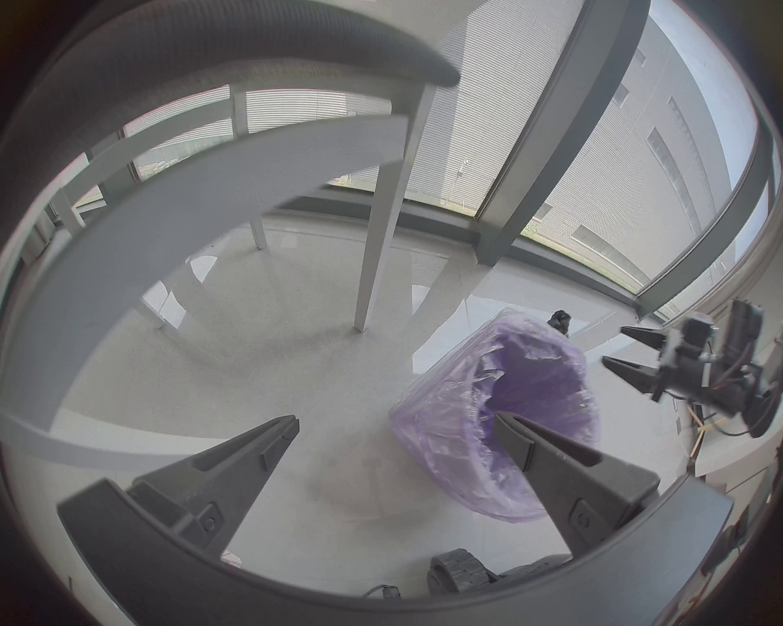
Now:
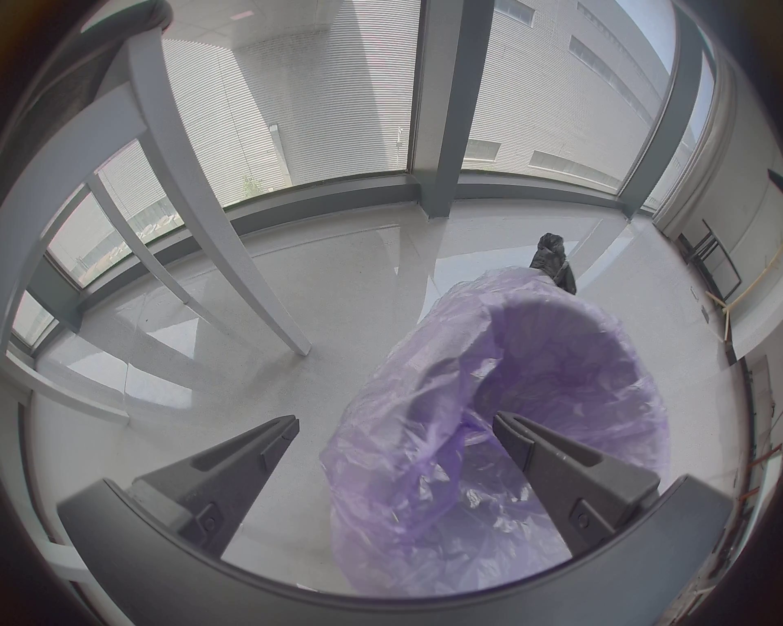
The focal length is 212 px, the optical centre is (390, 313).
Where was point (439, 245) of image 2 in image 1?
[480, 287]
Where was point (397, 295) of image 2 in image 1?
[440, 313]
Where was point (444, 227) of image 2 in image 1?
[486, 274]
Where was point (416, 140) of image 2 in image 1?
[493, 195]
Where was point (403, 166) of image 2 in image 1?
[471, 213]
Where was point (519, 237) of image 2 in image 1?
[540, 303]
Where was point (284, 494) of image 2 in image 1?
[307, 433]
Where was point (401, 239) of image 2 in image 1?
[453, 272]
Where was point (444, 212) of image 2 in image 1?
[491, 262]
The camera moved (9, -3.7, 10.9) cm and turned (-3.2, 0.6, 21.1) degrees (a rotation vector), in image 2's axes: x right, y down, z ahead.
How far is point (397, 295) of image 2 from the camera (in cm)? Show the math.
Same point in image 1: (440, 313)
Lens distortion: small
Without the rotation = (440, 313) rotated by (3.2, -0.6, -21.1) degrees = (432, 284)
Shift in x = 432 - 397 = 35 px
Pixels from centre = 432 - 390 = 42 px
Depth = (focal length · move right - pixels from centre · move ahead) / shift = (212 · 9 - 42 · 10.9) / 35 = (1908 - 457.8) / 35 = 1450.2 / 35 = 41.4 cm
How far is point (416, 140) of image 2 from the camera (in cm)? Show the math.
Same point in image 1: (493, 195)
Lens distortion: too large to triangulate
Depth ≈ 44.4 cm
